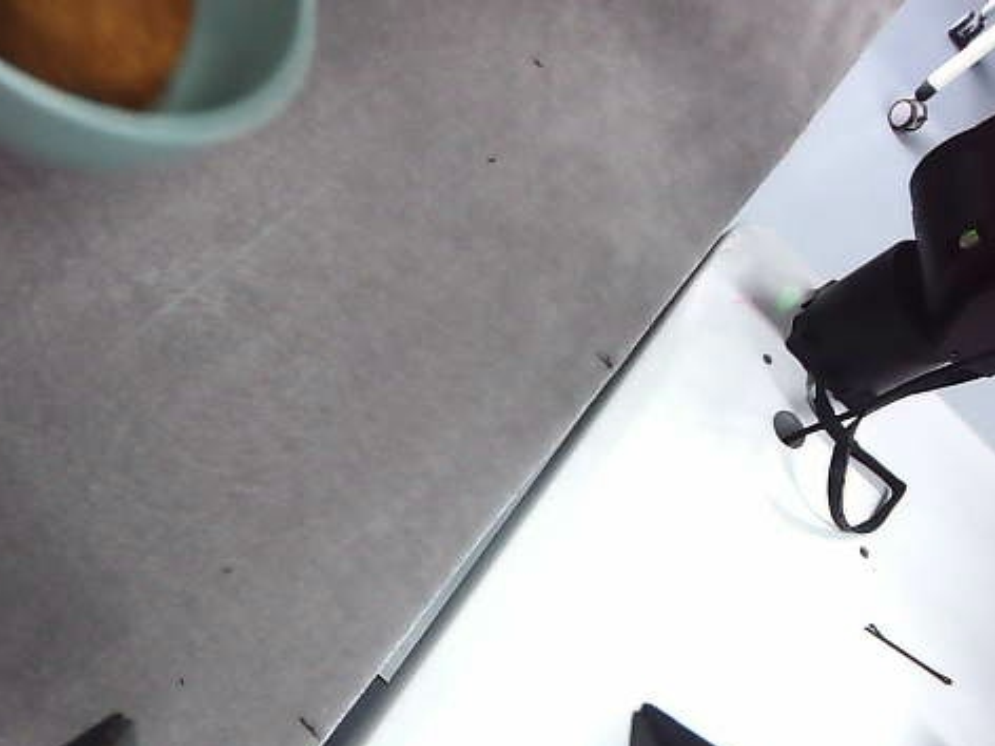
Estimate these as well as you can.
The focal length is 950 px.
Which way, right or left, should the small oval brownish-orange fruit near (x=110, y=51) be shifted to be centred horizontally in the image?
Right.

Would the fingertips move past the small oval brownish-orange fruit near (x=110, y=51) with the gripper advancing 0.1 m?
No.

